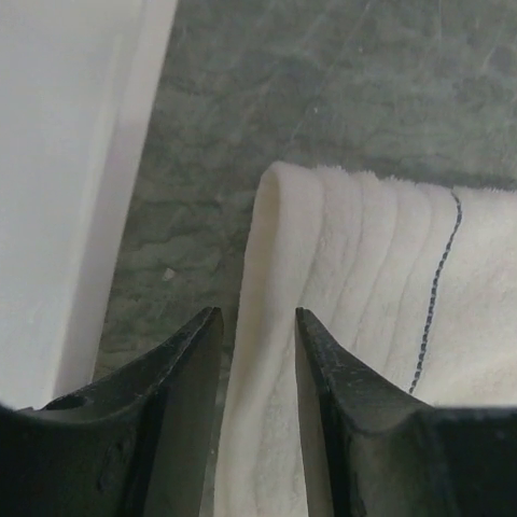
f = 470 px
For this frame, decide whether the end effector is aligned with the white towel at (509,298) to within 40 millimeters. no
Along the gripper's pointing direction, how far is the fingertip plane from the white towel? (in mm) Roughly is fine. 29 millimeters
